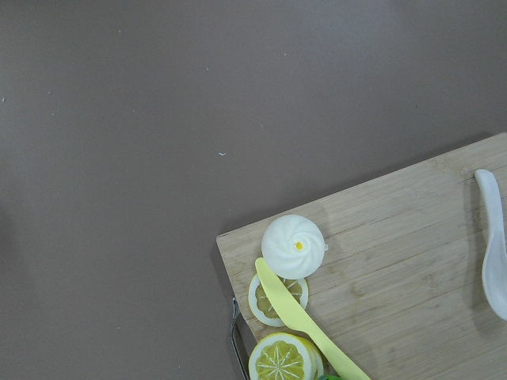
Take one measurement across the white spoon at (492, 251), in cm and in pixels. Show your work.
Real size ≈ 14.2 cm
Edges: (487, 171), (497, 314)
Size in the image = sqrt((497 - 487)^2 + (314 - 171)^2) = 143 px
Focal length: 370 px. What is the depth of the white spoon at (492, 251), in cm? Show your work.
Distance from the camera = focal length * real size / size in the image = 370 * 14.2 / 143 = 36.7 cm
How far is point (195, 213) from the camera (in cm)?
37.8
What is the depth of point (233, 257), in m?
0.358
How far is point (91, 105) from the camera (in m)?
0.385
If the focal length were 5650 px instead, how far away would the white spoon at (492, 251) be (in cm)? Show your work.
Distance from the camera = focal length * real size / size in the image = 5650 * 14.2 / 143 = 561.0 cm
